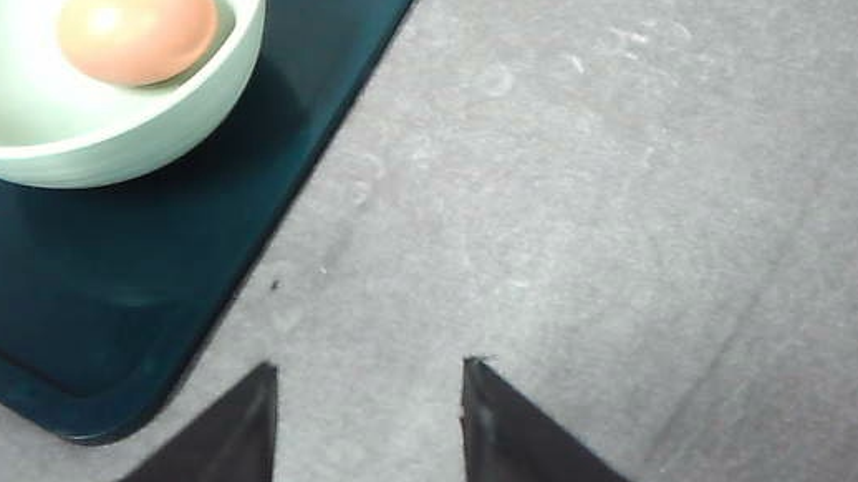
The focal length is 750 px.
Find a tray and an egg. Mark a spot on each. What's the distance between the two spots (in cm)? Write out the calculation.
Tray: at (67, 302), depth ≈ 25.6 cm
Egg: at (138, 25), depth ≈ 25.9 cm
Gap in the image plane ≈ 9.8 cm
Depth gap = 25.9 - 25.6 = 0.3 cm
Total distance = √(gap in the image plane² + depth gap²) = √(9.8² + 0.3²) = 9.8 cm
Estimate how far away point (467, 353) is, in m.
0.239
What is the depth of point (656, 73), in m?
0.285
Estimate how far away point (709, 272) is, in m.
0.245
